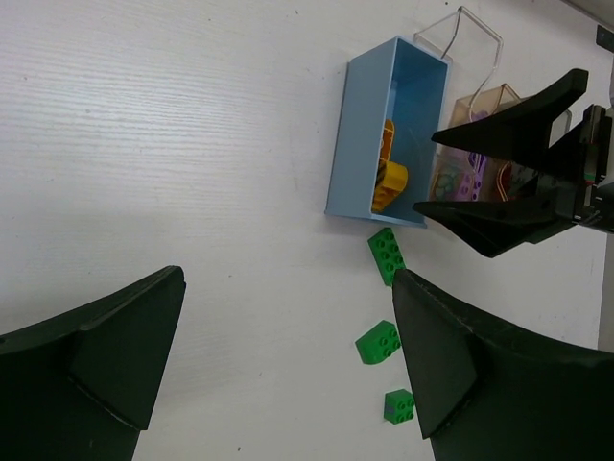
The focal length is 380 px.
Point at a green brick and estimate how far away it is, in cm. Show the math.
Location: (380, 341)
Edges: (369, 331), (388, 356)
Size in the image = sqrt((388 - 369)^2 + (356 - 331)^2) = 31 px
Actual size ≈ 3.5 cm
Distance = focal length * actual size / size in the image = 380 * 3.5 / 31 = 42.9 cm
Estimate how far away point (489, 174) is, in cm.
51.8
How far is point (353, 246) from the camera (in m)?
0.42
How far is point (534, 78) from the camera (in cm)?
57.6
